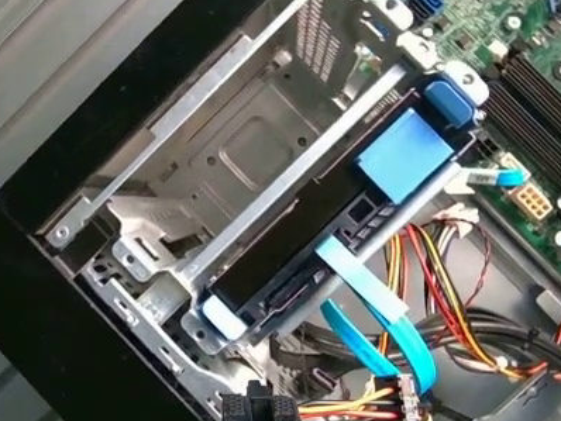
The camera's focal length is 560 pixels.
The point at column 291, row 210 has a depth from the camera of 19.5cm.
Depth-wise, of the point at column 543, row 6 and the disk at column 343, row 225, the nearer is the disk at column 343, row 225.
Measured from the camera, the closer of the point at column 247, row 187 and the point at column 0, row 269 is the point at column 0, row 269.
